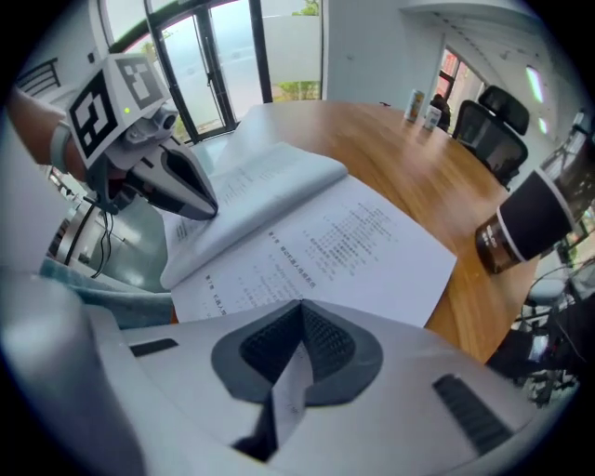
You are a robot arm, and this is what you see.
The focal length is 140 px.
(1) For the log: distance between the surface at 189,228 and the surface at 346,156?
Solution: 276 mm.
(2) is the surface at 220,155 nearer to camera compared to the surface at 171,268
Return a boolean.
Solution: False
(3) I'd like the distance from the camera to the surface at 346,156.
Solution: 234 mm.
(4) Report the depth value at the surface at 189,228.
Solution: 151 mm.
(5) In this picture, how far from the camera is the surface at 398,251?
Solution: 124 mm.
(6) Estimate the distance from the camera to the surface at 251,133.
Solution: 320 mm.
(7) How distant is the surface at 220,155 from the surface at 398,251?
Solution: 357 mm.
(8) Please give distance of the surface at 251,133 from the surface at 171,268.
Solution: 364 mm.
